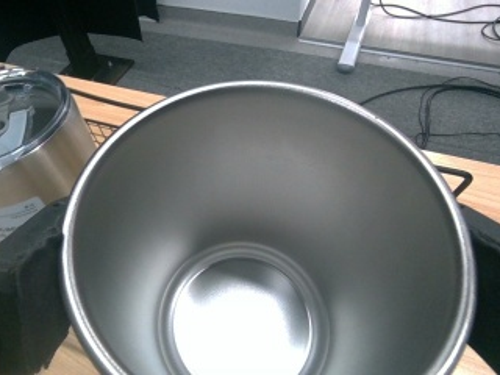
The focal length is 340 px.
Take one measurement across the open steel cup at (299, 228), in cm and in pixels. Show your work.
True span ≈ 8.1 cm
Edges: (63, 228), (464, 228)
Apparent span = 464 − 63 = 401 px
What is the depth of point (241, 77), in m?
1.495
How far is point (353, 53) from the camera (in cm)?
147.7
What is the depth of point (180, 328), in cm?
10.1
